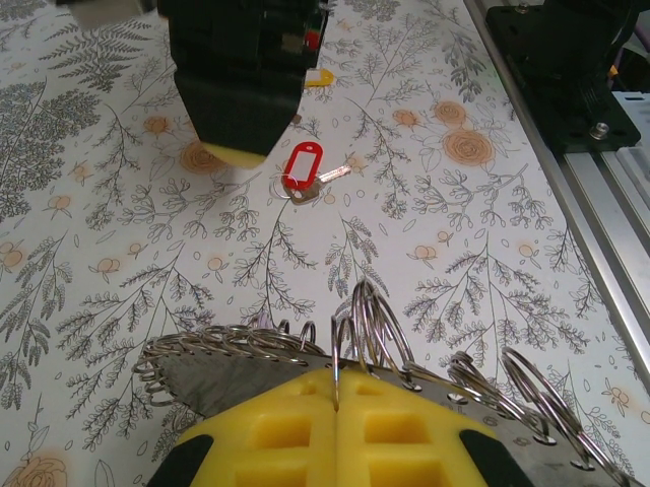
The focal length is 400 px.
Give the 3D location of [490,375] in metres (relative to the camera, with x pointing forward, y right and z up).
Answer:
(0.217, 0.089, -0.073)

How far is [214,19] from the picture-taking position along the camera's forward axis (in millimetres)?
158

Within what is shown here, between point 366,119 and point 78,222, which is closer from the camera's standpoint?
point 78,222

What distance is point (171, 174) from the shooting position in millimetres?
291

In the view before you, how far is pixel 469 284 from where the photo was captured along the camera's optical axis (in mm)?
246

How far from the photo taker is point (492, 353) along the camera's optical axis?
224 mm

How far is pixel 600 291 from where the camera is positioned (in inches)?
9.65

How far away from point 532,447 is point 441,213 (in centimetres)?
19.7

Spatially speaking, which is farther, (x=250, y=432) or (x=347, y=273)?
(x=347, y=273)

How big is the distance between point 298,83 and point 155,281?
0.147m

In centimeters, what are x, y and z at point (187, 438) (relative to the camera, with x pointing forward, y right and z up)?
(6.4, -2.3, -3.2)

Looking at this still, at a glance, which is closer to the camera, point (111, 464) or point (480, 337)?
point (111, 464)

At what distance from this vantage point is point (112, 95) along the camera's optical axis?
0.336 metres

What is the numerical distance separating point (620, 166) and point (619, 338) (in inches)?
5.78

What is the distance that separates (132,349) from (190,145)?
6.31 inches

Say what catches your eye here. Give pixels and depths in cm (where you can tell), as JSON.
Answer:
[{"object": "yellow key", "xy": [320, 77], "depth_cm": 35.1}, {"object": "keyring", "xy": [287, 349]}]

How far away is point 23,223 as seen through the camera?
265 mm

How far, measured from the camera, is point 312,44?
17.7 centimetres
